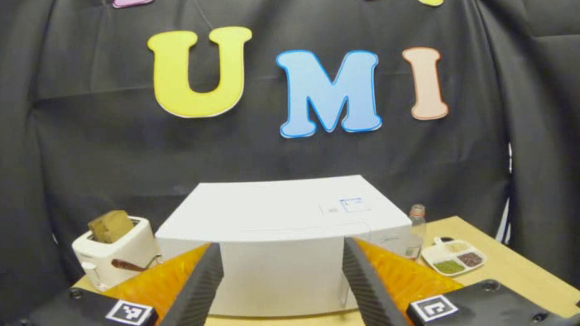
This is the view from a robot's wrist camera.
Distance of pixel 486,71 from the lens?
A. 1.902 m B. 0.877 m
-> B
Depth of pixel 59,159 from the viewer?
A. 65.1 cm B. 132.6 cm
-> A
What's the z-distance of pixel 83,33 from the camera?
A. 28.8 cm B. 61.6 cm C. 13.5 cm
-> B
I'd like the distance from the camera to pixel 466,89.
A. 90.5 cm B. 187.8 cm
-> A
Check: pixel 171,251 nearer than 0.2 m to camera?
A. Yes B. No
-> B
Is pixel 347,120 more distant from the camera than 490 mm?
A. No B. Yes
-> B
